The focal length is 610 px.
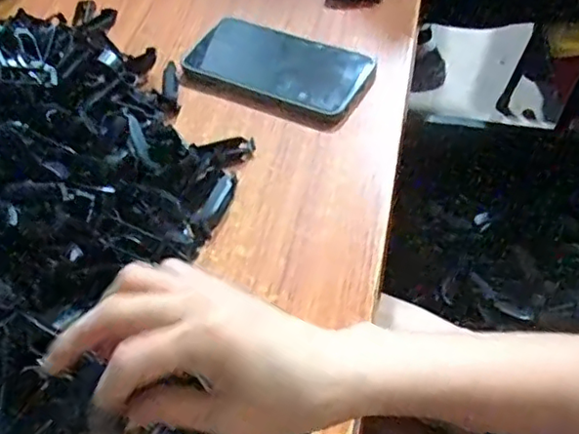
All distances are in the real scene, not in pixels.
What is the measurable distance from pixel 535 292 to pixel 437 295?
4.87 inches

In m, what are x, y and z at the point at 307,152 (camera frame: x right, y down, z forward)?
(0.014, -0.051, 0.479)

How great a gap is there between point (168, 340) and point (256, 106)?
0.300m

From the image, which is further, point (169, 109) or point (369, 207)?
point (169, 109)

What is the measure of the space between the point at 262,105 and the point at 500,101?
0.920 meters

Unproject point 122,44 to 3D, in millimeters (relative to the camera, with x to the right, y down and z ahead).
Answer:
(-169, -175, 610)

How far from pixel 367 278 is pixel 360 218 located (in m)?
0.050

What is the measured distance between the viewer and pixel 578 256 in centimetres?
80.3

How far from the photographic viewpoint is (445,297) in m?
0.828

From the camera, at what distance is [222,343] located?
9.93 inches

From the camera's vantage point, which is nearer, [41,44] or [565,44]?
[41,44]

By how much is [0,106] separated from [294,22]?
0.883ft

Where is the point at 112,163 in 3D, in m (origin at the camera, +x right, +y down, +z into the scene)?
(-0.124, -0.038, 0.423)

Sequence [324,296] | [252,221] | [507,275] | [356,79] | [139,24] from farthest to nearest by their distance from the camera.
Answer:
[507,275], [139,24], [356,79], [252,221], [324,296]

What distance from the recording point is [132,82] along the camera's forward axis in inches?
21.29

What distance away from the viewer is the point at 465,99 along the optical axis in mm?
1296

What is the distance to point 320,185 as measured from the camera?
45.8 cm

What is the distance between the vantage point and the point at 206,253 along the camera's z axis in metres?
0.427

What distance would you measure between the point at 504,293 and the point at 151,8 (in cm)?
56.4

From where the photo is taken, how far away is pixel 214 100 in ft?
1.729

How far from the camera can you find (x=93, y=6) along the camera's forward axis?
0.631 meters

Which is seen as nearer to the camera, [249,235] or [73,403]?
[73,403]

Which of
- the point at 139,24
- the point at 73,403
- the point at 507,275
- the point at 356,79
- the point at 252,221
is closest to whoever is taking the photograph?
the point at 73,403
